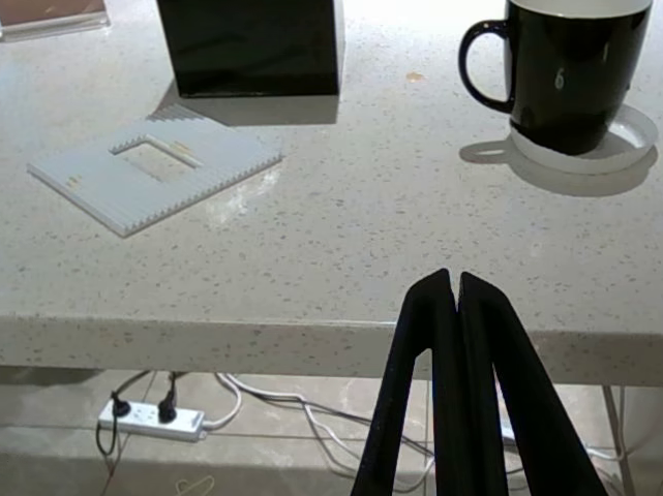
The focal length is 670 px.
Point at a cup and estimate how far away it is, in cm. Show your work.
Position in the image: (573, 26)
Edges: (471, 26), (630, 79)
Size in the image = √((630 - 471)² + (79 - 26)²) = 168 px
Actual size ≈ 11.1 cm
Distance = focal length · actual size / size in the image = 670 · 11.1 / 168 = 44.3 cm
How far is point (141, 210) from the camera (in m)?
0.423
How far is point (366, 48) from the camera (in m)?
0.638
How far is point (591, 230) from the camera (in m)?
0.409
